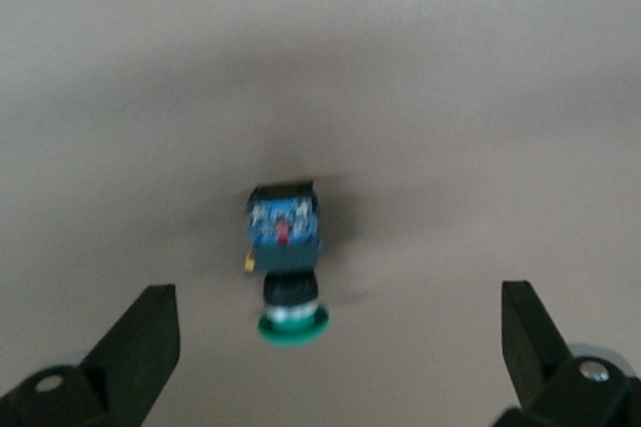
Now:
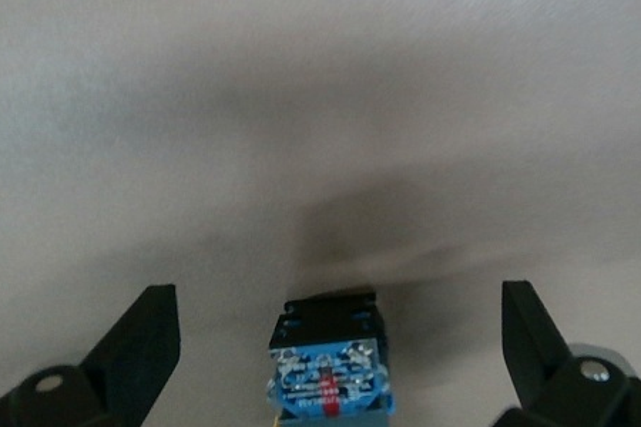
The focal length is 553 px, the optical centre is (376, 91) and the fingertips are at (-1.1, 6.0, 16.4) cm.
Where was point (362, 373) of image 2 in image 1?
[302, 221]
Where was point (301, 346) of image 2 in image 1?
[267, 200]
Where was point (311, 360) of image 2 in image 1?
[272, 211]
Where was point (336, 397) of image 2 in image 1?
[286, 235]
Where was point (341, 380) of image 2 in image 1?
[289, 225]
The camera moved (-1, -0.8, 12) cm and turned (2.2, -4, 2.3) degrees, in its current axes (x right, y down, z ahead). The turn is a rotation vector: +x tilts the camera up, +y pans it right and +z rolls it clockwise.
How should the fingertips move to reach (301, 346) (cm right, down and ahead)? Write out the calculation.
In image 1: (267, 200)
Lens distortion: small
Without the rotation = (267, 200) rotated by (-2.2, 4, -2.3) degrees = (311, 224)
Shift in y = 224 − 346 = -122 px
Pixels from centre = 224 − 91 = 133 px
Depth = (focal length × move down − pixels from centre × move ahead) / shift = (553 × (-0.8) − 133 × 12) / (-122) = (-442.4 − 1596) / (-122) = -2038.4 / (-122) = 16.7 cm
Right of the camera = (x − centre x) × depth / focal length = (301 − 376) × 16.7 / 553 = -2.3 cm
Down from the camera = (y − centre y) × depth / focal length = (346 − 91) × 16.7 / 553 = 7.7 cm
Offset = (right, down, depth) − fingertips = (-2.3, 7.7, 16.7) − (-1.1, 6.0, 16.4) = (-1.2, 1.7, 0.3) cm
Is that point where the fingertips would close? maybe
